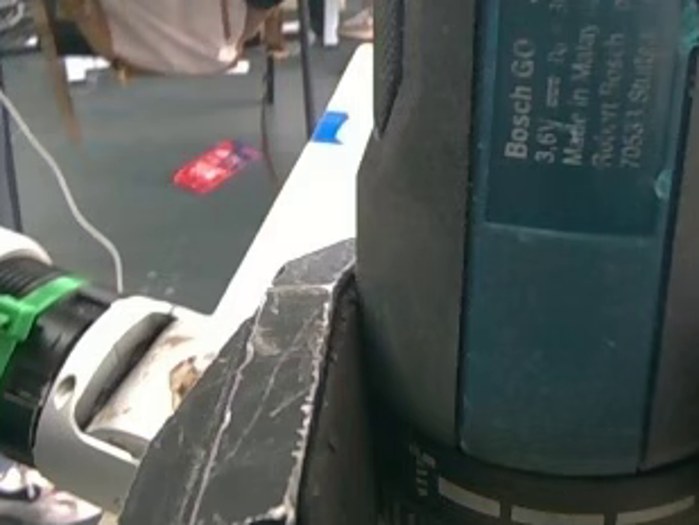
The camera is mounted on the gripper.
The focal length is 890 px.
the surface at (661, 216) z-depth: 6 centimetres
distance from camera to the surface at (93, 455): 26 centimetres
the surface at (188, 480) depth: 6 centimetres
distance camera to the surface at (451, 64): 6 centimetres
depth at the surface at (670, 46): 6 centimetres
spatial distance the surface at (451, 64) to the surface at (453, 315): 2 centimetres
